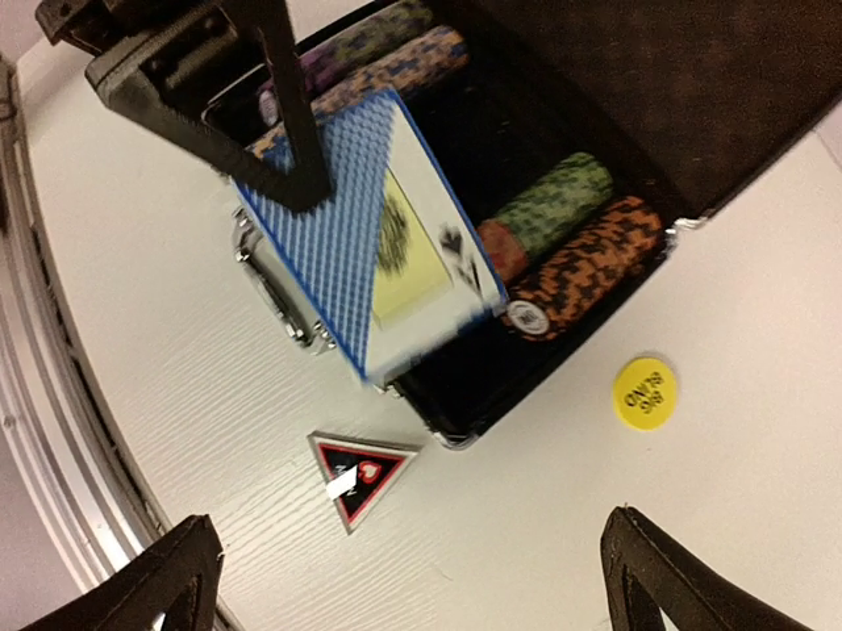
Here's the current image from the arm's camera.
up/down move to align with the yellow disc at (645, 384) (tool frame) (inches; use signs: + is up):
-3.1
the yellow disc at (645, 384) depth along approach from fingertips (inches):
6.6
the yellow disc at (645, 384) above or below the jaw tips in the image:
above
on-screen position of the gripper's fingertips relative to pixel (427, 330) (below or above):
below
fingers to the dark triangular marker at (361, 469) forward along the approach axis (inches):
5.5
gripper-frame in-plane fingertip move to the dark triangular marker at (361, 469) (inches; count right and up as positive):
(-1.2, -4.7)
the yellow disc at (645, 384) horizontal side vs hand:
right
